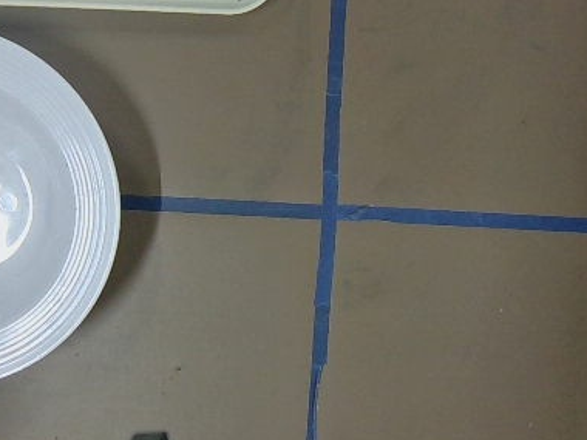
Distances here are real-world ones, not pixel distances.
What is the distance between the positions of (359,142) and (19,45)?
228mm

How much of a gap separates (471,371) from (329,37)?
0.794ft

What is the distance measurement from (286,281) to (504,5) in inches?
9.09

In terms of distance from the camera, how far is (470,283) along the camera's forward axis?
47.4cm

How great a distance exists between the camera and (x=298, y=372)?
0.49m

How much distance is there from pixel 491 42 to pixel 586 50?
62mm

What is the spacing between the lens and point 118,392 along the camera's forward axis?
0.49 m

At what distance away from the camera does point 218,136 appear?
46.9cm

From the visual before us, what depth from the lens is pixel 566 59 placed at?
45.3 cm

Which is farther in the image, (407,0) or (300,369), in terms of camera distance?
(300,369)

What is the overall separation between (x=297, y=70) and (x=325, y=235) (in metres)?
0.11

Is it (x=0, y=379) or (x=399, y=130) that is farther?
(x=0, y=379)

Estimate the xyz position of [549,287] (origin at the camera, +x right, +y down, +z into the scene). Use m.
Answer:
(0.171, 0.046, 0.472)

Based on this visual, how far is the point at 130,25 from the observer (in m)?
0.46

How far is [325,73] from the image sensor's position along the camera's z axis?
46.1 centimetres

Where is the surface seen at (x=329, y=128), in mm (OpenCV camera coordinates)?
(24, -60, 465)

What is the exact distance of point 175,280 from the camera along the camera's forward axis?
482 mm

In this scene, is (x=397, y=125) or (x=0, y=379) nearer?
(x=397, y=125)

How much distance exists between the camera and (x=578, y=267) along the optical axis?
469 mm

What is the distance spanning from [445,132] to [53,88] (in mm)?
249

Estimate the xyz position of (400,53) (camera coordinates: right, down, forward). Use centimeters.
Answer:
(7.0, -10.9, 45.7)
